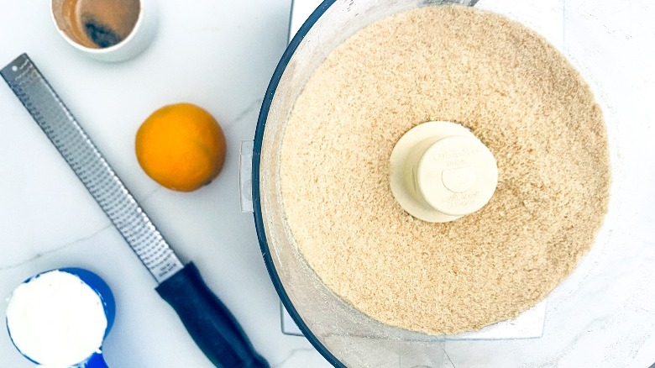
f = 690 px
Operator: Please report the distance between the lens and the orange located at x=180, y=147. Answer in centimetres. Round it. Tell me briefly.
Robot: It's about 50 cm away.
Operator: Next: the point at x=641, y=311 or the point at x=78, y=221, which is closer to the camera? Tell me briefly.
Robot: The point at x=641, y=311 sits closer.
Operator: I want to know how far the fine tan crumb pile located at x=500, y=115 is from the camera. Answer in centimetres. Round it. Tell me briefly.
Robot: It's about 44 cm away.
Operator: Is the separation between the point at x=22, y=145 and the camera under 40 cm?
Robot: nope
